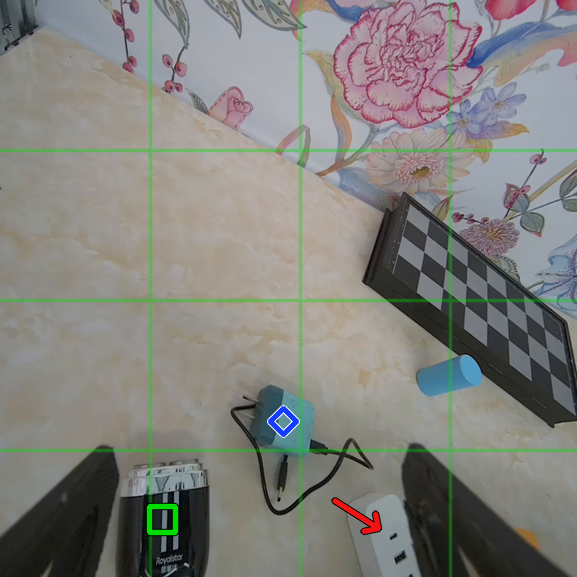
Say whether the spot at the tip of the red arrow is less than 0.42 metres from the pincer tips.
yes
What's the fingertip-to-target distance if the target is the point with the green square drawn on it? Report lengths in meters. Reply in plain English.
Around 0.143 metres, I'd say.
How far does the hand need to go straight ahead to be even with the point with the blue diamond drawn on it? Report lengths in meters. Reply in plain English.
The point with the blue diamond drawn on it is 0.120 metres ahead.
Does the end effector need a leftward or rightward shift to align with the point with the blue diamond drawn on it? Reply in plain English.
Should be right.
